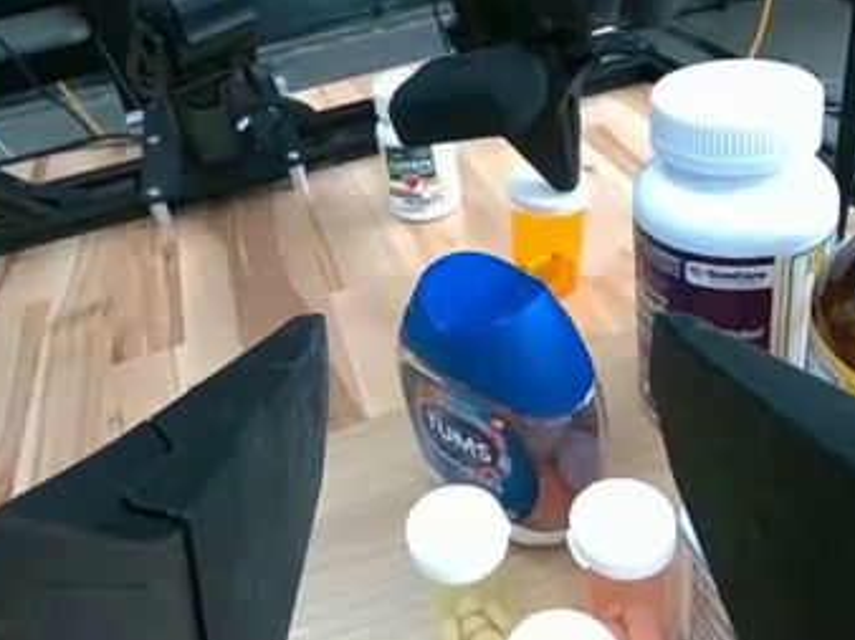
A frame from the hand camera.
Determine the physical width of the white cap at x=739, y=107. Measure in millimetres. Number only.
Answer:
49
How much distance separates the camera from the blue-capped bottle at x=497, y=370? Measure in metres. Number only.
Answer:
0.23
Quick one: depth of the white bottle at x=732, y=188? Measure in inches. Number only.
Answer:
10
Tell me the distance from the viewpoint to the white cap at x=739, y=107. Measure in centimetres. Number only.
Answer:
24
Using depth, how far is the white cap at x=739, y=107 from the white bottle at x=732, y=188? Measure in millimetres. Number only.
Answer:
24
